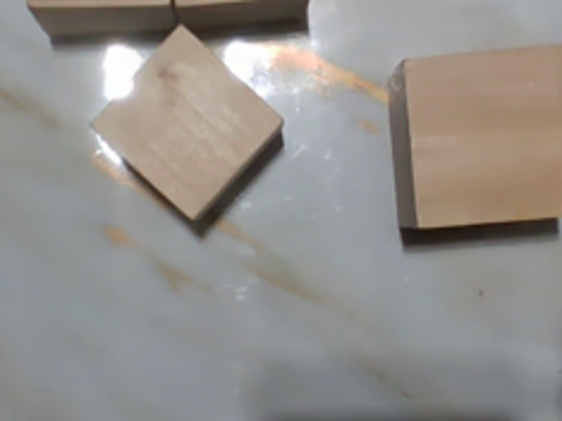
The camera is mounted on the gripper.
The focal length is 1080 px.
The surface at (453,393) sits 43 centimeters from the camera.
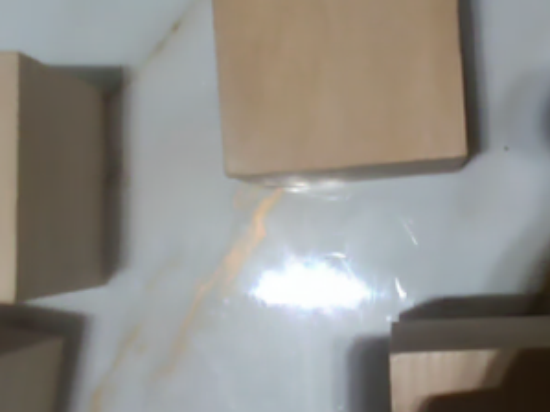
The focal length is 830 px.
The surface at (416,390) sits 17 centimeters from the camera.
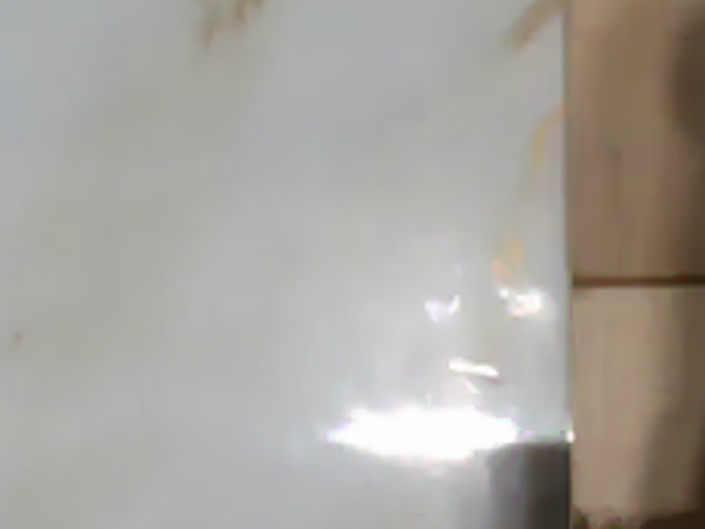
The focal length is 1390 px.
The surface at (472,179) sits 27 centimeters from the camera.
